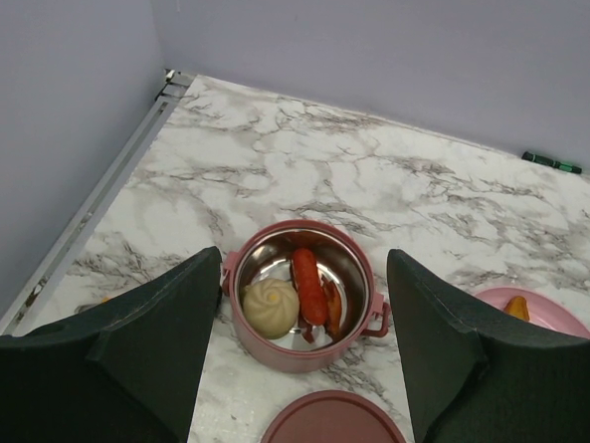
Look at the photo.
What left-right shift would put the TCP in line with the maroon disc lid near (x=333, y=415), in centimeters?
right by 1.9 cm
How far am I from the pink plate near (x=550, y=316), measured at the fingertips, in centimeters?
43.9 cm
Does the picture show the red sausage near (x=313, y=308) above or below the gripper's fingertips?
below
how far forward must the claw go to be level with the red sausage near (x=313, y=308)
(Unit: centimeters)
9.8 cm
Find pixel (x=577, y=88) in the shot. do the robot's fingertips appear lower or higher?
lower
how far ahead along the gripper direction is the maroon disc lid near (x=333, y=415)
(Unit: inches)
0.2 in
